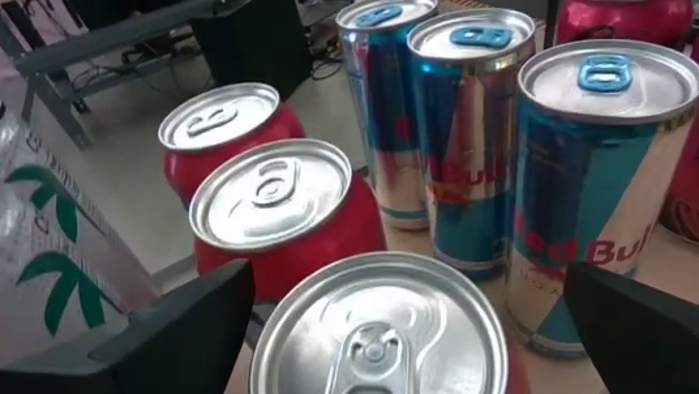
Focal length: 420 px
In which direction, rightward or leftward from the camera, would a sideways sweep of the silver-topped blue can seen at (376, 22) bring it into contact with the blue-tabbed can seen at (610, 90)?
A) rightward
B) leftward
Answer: A) rightward
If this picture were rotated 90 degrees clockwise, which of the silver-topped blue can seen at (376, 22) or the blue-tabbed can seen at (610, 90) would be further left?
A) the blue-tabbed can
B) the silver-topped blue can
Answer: A) the blue-tabbed can
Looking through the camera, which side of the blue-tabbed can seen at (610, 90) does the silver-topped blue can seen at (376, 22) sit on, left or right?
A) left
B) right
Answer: A) left
